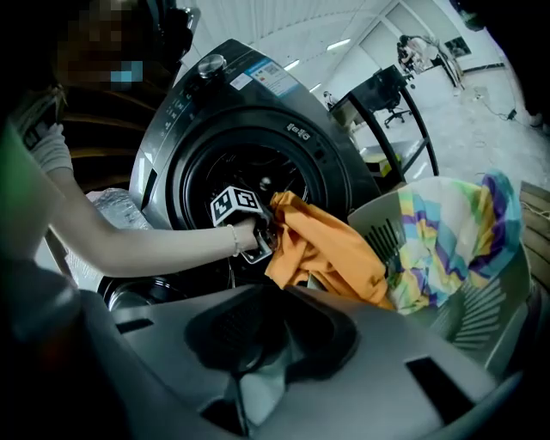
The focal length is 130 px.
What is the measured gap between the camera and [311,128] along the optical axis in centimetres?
23.4

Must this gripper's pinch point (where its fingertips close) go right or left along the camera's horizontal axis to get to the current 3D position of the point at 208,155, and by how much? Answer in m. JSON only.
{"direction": "left", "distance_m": 0.152}

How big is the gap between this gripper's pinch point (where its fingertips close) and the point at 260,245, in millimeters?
182

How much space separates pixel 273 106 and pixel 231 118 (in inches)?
3.56

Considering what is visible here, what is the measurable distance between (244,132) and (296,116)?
11.5cm

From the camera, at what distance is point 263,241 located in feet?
0.937

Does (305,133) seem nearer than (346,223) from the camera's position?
Yes

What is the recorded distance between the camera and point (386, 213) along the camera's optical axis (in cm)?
24.8

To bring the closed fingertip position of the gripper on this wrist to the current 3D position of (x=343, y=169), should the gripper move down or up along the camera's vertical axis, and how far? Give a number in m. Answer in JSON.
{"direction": "up", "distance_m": 0.170}

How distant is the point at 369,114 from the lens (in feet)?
1.392

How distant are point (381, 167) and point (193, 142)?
0.870 metres

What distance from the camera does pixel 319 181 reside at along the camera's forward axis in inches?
11.35

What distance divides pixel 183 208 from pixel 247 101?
0.305 meters

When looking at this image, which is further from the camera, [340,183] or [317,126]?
[340,183]

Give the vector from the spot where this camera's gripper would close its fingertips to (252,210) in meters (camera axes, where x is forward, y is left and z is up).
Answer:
(0.153, 0.043, 0.073)

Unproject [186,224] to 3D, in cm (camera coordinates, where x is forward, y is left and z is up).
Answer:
(33.2, 26.1, -1.1)

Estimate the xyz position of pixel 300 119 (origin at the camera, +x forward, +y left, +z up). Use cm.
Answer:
(22.5, -4.8, 20.8)

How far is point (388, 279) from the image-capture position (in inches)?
12.35

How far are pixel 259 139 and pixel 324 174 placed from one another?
165 mm

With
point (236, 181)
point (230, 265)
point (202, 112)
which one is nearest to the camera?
point (202, 112)

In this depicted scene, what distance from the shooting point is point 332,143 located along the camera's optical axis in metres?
0.244

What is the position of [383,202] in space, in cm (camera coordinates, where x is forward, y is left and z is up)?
(23.7, -23.4, 4.1)

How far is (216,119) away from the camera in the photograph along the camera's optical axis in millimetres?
221

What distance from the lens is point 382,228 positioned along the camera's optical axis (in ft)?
0.896

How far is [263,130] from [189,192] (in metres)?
0.238

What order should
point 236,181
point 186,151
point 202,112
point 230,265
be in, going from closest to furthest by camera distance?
1. point 202,112
2. point 186,151
3. point 230,265
4. point 236,181
